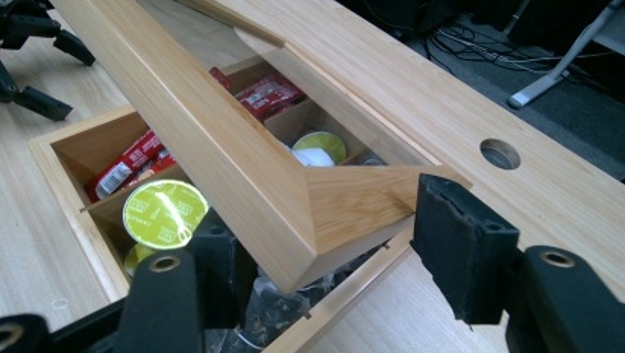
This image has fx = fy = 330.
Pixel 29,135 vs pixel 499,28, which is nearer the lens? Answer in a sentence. Of pixel 29,135 and pixel 499,28, nearest the camera position is pixel 29,135.
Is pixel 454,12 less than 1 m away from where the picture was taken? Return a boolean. false
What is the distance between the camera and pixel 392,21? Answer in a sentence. From the viewpoint of this photo, pixel 392,21 is 1.636 m away.
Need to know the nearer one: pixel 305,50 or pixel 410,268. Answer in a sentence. Depth-wise, of pixel 305,50 and pixel 410,268, the nearer is pixel 410,268.
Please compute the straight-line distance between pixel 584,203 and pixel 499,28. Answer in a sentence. Pixel 499,28 lies at a distance from pixel 584,203 of about 1.981 m.
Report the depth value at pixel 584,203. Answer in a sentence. Pixel 584,203 is at a depth of 0.363 m.
